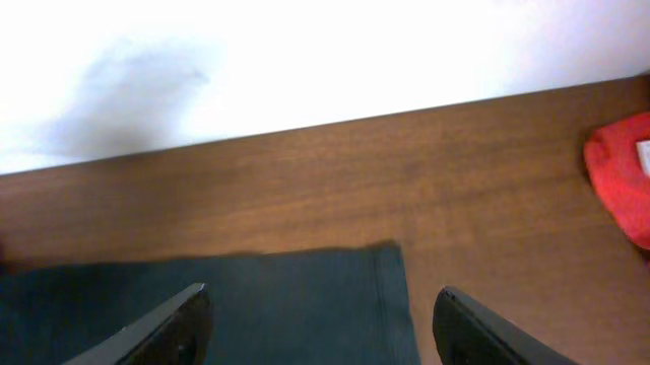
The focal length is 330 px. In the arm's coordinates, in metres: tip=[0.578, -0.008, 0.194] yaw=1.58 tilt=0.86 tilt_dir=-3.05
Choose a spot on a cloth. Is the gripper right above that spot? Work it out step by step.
Cloth: pixel (312, 305)
Going straight down, the gripper lands at: (345, 320)
Gap right in the picture ≈ -0.030 m
Gap up in the picture ≈ 0.012 m
Picture right, in the arm's axes = (cos(yaw), sin(yaw)) = (cos(1.58), sin(1.58)) = (-0.009, 1.000)
Picture up, in the arm's axes = (-sin(yaw), cos(yaw)) = (-1.000, -0.009)
Move = gap right × picture right + gap up × picture up = -0.030 × (-0.009, 1.000) + 0.012 × (-1.000, -0.009) = (-0.012, -0.030) m
Target = tip + move = (0.578, -0.008) + (-0.012, -0.030) = (0.566, -0.038) m
Distance to move = √((-0.012)² + (-0.030)²) = 0.032 m
Lined up (within 0.02 m)? 0.032 ≥ 0.02, so no
